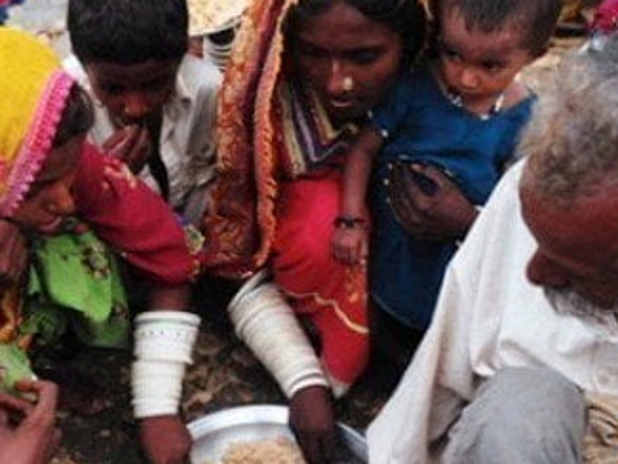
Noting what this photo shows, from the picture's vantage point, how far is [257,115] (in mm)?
2526

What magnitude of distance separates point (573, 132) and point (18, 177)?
1164 mm

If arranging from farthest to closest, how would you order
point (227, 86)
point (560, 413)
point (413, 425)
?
1. point (227, 86)
2. point (413, 425)
3. point (560, 413)

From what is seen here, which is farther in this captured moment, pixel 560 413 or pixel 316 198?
pixel 316 198

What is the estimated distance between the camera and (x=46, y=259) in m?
2.44

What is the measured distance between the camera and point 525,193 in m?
1.61

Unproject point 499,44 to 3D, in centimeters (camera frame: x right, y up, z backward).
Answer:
(42, 41, -237)

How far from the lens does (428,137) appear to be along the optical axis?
8.51 ft

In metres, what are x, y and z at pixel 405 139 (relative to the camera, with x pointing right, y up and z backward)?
(0.24, 0.22, -2.62)

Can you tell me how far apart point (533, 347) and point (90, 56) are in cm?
124

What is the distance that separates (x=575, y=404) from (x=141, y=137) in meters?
1.29

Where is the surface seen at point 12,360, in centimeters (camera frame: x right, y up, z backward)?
(-63, -27, -232)

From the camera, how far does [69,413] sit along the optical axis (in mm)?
2768

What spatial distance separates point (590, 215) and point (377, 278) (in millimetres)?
1247

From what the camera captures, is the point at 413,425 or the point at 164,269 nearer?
the point at 413,425

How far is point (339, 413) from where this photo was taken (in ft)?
9.17

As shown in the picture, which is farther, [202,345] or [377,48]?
[202,345]

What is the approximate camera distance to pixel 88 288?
248cm

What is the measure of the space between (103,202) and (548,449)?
118 centimetres

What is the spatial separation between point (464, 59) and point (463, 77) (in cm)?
5

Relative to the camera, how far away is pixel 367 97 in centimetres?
254

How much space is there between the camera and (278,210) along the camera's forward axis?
107 inches

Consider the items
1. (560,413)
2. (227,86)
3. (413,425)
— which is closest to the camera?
(560,413)
